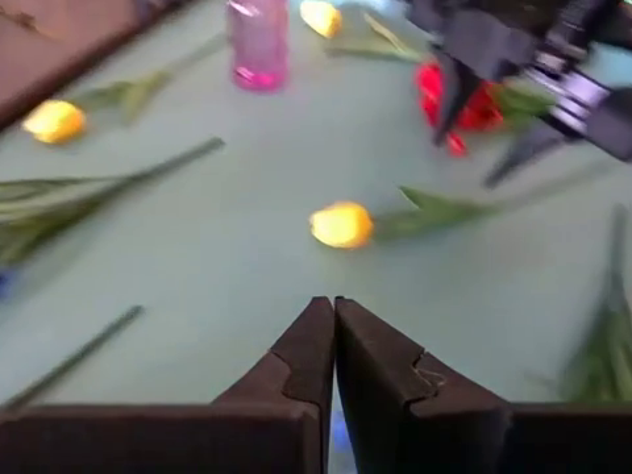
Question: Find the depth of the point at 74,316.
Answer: Roughly 30.1 centimeters.

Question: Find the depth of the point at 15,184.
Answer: Roughly 34.0 centimeters.

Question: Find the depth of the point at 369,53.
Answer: Roughly 53.6 centimeters.

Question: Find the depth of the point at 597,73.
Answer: Roughly 51.2 centimeters.

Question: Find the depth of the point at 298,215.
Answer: Roughly 37.2 centimeters.

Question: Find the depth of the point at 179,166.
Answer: Roughly 39.9 centimeters.

